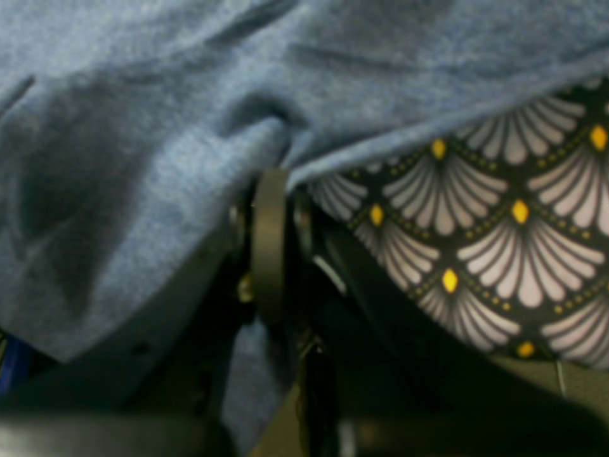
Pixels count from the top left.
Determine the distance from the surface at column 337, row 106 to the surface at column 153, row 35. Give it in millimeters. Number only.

76

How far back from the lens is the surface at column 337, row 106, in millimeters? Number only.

108

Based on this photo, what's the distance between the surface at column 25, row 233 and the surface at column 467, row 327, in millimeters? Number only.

163

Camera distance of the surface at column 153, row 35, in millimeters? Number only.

125

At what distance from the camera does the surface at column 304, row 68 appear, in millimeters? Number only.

111

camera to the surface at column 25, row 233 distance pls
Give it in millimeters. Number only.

133

